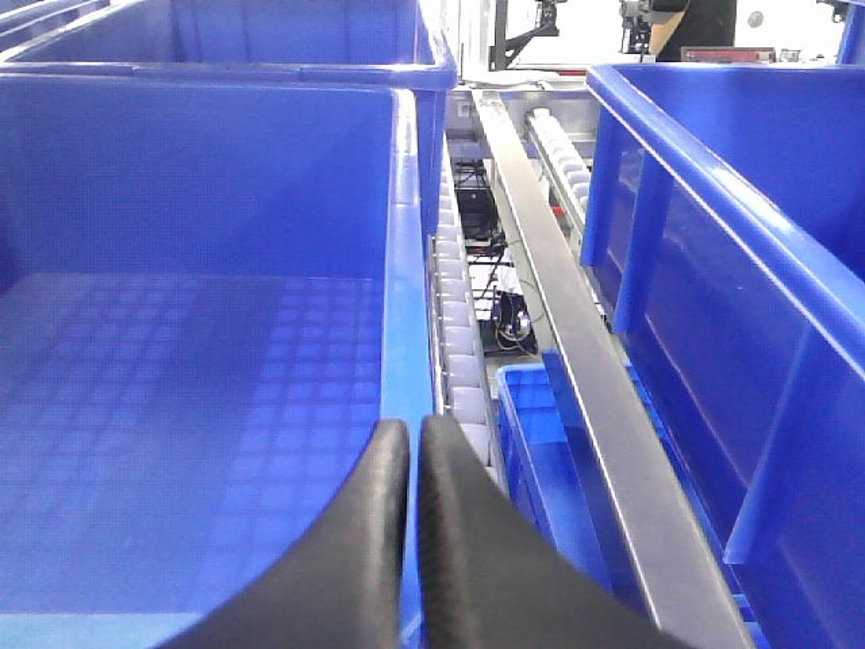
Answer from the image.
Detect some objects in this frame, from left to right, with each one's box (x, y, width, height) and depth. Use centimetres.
blue plastic bin: [0, 74, 432, 574]; 53.7 cm
blue plastic bin: [5, 0, 452, 235]; 94.5 cm
metal roller track: [428, 147, 77, 341]; 46.5 cm
metal roller track: [473, 91, 280, 558]; 28.7 cm
blue plastic bin: [583, 65, 282, 583]; 34.3 cm

